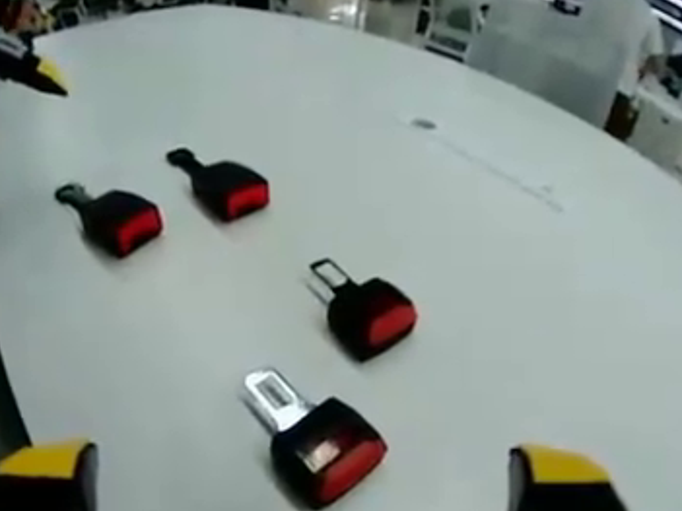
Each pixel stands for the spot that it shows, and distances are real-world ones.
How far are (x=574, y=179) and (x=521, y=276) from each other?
12.65 inches

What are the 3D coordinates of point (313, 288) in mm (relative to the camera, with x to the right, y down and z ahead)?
(-20, 25, 309)

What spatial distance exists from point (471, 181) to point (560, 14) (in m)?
0.839

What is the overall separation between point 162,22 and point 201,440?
4.828ft

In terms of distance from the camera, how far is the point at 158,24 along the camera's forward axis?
1172 millimetres

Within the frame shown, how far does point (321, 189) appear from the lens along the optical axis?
418 mm

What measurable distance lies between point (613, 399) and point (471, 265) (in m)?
0.176

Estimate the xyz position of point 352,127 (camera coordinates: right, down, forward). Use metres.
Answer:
(0.019, -0.179, 0.557)

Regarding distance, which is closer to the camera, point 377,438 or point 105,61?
point 377,438

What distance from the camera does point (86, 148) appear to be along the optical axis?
43.6 centimetres

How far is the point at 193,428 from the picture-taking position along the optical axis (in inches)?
8.21

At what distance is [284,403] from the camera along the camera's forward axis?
0.759 feet

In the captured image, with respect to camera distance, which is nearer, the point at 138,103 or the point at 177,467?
the point at 177,467

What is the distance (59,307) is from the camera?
25.2cm

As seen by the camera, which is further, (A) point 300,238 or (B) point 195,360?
(A) point 300,238

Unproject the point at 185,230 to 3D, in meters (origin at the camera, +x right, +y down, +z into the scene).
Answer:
(-0.134, -0.023, 0.339)

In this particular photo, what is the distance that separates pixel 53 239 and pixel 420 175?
1.302ft

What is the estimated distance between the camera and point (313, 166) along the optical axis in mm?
454

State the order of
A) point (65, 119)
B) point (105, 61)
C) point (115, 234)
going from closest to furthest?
1. point (115, 234)
2. point (65, 119)
3. point (105, 61)

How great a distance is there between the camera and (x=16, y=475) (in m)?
0.066

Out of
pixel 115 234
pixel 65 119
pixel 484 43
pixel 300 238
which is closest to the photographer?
pixel 115 234

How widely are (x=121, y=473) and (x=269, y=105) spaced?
533 millimetres

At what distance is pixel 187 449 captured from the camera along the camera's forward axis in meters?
0.198
